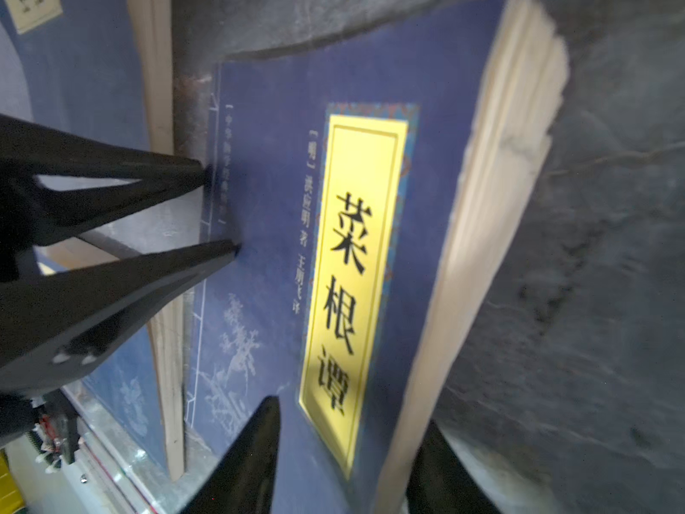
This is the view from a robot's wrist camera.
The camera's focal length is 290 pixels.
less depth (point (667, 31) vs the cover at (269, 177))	point (667, 31)
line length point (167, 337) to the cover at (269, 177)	124 millimeters
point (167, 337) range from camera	172 millimeters
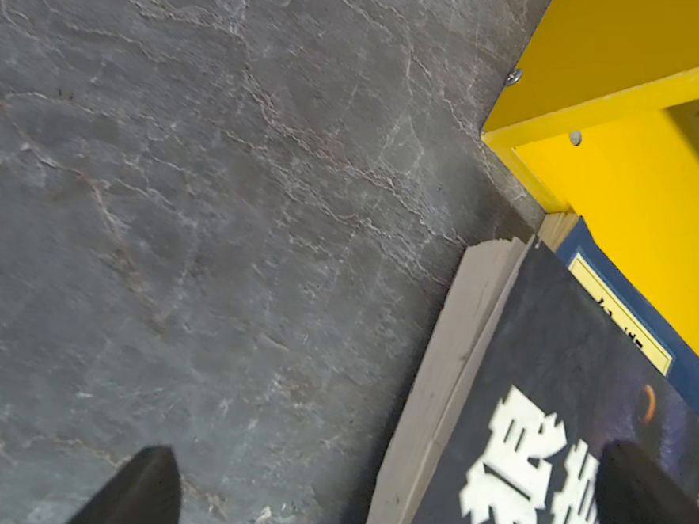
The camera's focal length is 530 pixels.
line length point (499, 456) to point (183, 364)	119 millimeters
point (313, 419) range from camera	211 millimeters
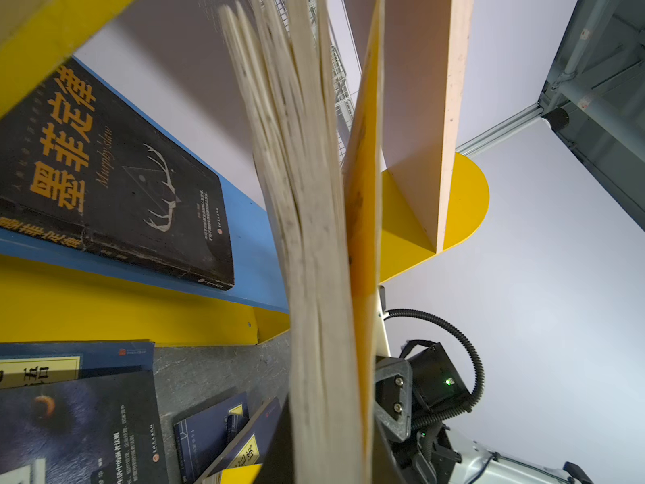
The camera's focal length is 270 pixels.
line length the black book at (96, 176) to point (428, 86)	244 millimeters
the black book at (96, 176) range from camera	190 millimeters
